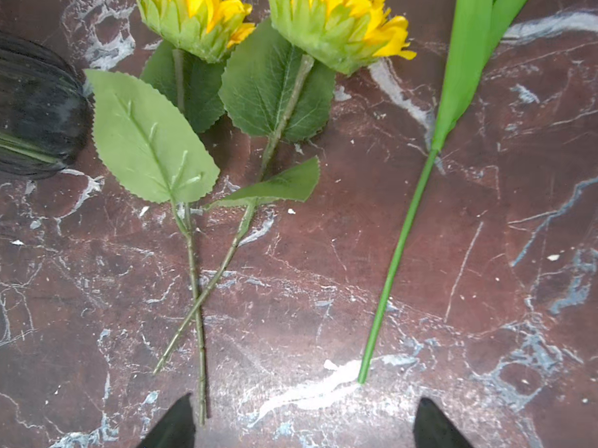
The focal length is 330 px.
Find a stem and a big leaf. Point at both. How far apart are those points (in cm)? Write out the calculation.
Stem: at (432, 155), depth ≈ 20.1 cm
Big leaf: at (267, 188), depth ≈ 20.5 cm
Offset in the image plane ≈ 10.2 cm
Depth offset = 20.5 − 20.1 = 0.4 cm
Distance = √(offset in the image plane² + depth offset²) = √(10.2² + 0.4²) = 10.2 cm
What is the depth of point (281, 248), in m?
0.234
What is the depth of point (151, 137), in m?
0.212
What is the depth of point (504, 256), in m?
0.195
